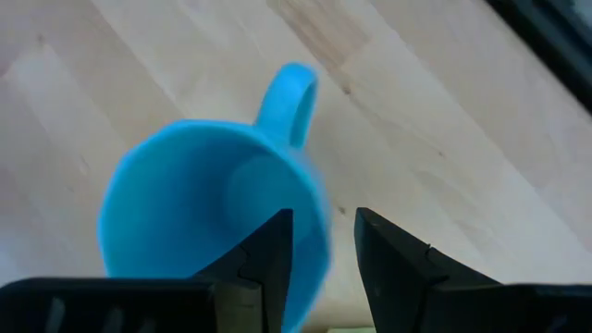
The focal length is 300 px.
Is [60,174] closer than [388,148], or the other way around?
[388,148]

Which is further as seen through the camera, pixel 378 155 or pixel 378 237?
pixel 378 155

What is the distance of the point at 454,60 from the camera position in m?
0.18

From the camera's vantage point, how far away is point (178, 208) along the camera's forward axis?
0.484 feet

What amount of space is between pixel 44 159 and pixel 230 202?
16.3 centimetres

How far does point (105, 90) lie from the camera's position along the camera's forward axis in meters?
0.22

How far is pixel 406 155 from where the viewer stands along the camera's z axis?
0.19m

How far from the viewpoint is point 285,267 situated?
0.265 feet

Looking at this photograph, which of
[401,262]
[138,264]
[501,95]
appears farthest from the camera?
[501,95]

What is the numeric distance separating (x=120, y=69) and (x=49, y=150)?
8.7 centimetres

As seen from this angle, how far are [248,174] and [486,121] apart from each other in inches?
5.81

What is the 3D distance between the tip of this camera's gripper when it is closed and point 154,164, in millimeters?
72

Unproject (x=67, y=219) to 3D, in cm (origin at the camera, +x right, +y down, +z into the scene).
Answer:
(-18.0, 3.9, 23.0)

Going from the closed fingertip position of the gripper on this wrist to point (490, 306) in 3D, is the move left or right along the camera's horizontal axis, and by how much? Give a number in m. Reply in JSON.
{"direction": "right", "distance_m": 0.016}

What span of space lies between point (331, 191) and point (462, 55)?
0.11 m

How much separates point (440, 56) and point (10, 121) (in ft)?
1.05

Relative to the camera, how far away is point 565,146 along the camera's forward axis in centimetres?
17.1

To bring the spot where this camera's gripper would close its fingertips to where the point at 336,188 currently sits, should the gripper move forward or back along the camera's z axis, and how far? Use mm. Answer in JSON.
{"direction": "forward", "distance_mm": 84}

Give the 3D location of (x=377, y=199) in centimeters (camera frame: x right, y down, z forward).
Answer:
(5.0, 1.9, 19.0)

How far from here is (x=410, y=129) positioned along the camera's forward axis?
0.18m

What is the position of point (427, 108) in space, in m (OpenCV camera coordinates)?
(0.079, -0.037, 0.182)

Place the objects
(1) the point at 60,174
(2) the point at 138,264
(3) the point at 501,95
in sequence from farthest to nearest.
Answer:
(1) the point at 60,174 > (3) the point at 501,95 > (2) the point at 138,264

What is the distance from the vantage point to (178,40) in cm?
20.8

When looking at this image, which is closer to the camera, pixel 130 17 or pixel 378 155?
pixel 378 155

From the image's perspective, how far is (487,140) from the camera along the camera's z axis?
178 mm

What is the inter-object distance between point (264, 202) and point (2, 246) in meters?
0.23

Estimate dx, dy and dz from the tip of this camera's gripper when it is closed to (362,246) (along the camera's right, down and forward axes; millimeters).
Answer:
(10, 5, -15)
